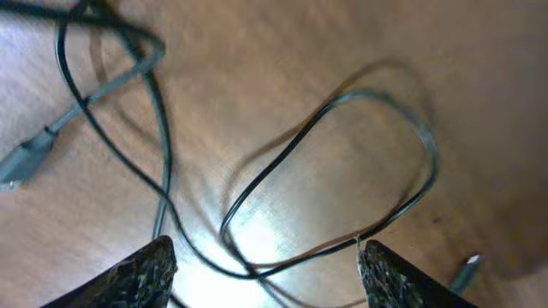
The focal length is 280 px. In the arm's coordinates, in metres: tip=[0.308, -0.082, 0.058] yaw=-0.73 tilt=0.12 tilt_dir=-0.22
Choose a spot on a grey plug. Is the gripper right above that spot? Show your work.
Grey plug: pixel (21, 158)
Where the gripper would land: (261, 165)
Offset right in the picture ≈ -0.128 m
Offset up in the picture ≈ 0.009 m
Picture right, in the arm's axes = (cos(yaw), sin(yaw)) = (cos(-0.73), sin(-0.73)) = (0.745, -0.667)
Picture up, in the arm's axes = (-sin(yaw), cos(yaw)) = (0.667, 0.745)
Move = offset right · picture right + offset up · picture up = -0.128 · (0.745, -0.667) + 0.009 · (0.667, 0.745) = (-0.089, 0.092) m
New position = tip + move = (0.308, -0.082) + (-0.089, 0.092) = (0.219, 0.010) m
Distance to move = √((-0.089)² + 0.092²) = 0.128 m
Lined up (within 0.02 m)? 0.128 ≥ 0.02, so no
